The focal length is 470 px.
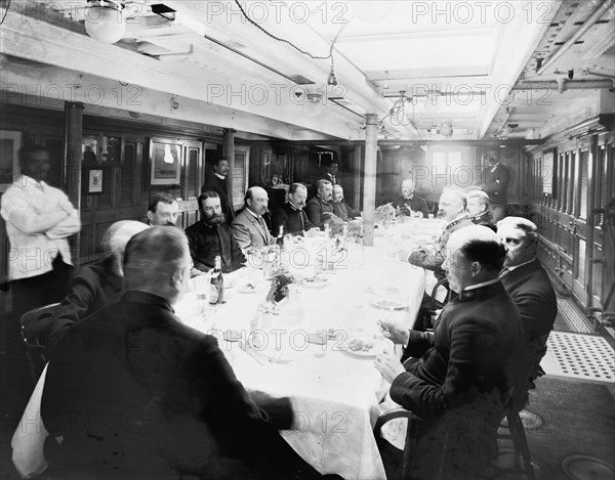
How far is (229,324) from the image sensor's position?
1924 millimetres

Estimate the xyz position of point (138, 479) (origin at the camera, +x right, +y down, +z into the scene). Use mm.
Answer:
(-511, 727, 1410)

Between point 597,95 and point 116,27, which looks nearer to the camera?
point 116,27

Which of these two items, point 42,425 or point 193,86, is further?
point 193,86

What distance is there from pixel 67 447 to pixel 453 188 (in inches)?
125

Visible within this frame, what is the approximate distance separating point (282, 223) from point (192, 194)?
129 cm

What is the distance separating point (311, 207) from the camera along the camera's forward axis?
19.5ft

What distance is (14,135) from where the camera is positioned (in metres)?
1.97

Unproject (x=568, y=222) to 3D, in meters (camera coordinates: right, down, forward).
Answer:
(1.37, -0.09, 2.45)

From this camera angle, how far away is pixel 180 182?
5730 millimetres

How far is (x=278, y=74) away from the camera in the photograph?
371 cm

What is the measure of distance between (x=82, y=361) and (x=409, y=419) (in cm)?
112

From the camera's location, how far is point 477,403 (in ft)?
4.80

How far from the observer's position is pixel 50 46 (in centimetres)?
249

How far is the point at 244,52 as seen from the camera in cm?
312

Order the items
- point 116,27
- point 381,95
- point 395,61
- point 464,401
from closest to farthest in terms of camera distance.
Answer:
point 464,401
point 116,27
point 395,61
point 381,95

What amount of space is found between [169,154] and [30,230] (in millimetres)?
3969

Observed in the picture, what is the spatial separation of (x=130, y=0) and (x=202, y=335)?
1.53 meters

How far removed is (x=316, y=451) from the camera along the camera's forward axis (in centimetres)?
145

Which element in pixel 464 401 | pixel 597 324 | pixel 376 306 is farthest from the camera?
pixel 597 324

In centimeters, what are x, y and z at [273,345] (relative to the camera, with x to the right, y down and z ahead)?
(-13, 39, 171)

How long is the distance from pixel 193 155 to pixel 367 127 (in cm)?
272

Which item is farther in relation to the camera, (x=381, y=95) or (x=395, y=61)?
(x=381, y=95)
